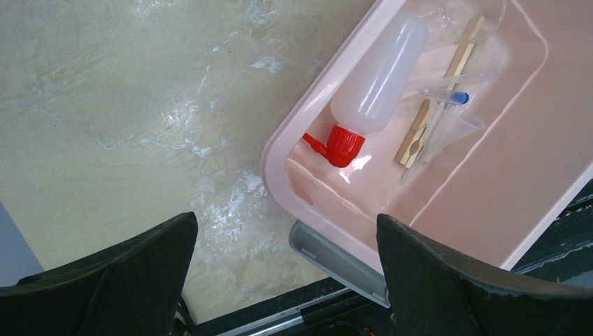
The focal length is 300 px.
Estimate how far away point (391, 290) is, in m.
0.124
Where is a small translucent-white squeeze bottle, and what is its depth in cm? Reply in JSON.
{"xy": [363, 103], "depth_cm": 27.6}
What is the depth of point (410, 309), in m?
0.103
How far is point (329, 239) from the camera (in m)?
0.196
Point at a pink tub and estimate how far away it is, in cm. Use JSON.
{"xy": [482, 199], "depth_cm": 28.4}
